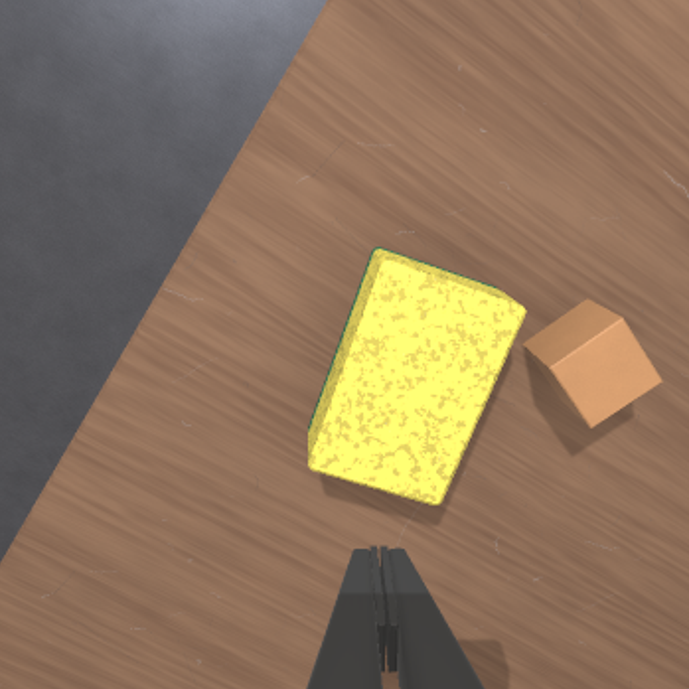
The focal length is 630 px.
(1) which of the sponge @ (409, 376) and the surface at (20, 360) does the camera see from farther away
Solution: the surface at (20, 360)
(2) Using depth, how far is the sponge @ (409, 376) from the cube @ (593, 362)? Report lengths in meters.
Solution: ~0.075m
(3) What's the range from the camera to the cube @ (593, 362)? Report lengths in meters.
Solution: ~0.253m
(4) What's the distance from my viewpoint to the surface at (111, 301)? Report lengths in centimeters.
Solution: ~87.7cm
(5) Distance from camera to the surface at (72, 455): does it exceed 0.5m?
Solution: no
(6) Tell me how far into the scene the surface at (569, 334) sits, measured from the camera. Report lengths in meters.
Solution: ~0.265m
